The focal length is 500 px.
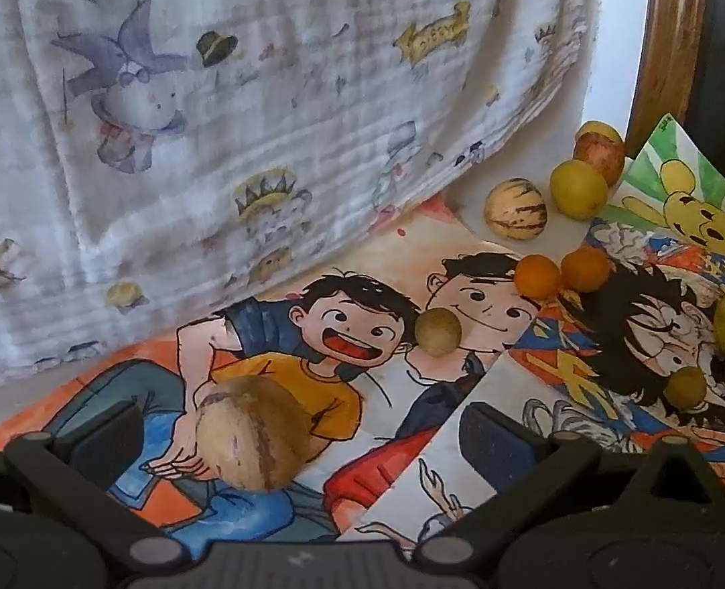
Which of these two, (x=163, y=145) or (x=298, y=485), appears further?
(x=298, y=485)

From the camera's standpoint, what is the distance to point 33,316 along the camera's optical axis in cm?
17.0

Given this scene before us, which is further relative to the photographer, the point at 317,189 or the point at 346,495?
the point at 317,189

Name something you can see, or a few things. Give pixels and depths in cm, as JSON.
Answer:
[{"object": "cartoon posters", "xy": [365, 464], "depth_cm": 22.1}, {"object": "large tan striped fruit", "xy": [248, 434], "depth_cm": 18.6}]

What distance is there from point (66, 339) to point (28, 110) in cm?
10.2

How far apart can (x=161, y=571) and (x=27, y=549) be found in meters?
0.020

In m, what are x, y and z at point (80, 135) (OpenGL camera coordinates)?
(-0.101, 0.058, -0.152)

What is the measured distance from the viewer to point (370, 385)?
0.265m

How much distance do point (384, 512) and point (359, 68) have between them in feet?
0.694

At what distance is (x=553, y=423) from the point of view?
24.1 centimetres

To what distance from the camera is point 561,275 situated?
35.6cm

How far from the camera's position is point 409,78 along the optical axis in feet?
0.870

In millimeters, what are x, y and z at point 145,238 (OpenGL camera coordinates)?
(-89, 23, -189)

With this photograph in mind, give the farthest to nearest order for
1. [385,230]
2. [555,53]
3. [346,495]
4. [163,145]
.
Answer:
[555,53]
[385,230]
[346,495]
[163,145]

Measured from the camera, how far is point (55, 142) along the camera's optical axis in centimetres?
14.6

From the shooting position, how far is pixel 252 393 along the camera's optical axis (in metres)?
0.197

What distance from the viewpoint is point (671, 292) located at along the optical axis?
36.8cm

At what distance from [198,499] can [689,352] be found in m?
0.333
